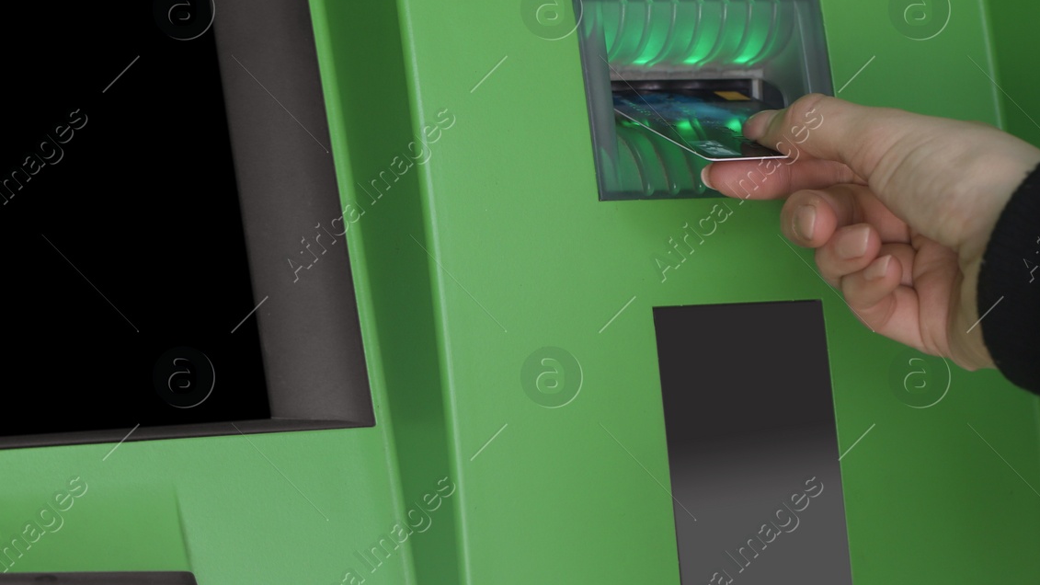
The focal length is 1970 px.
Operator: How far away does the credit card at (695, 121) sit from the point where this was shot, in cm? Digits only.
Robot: 65.9
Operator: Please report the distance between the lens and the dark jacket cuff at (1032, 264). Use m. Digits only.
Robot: 0.557
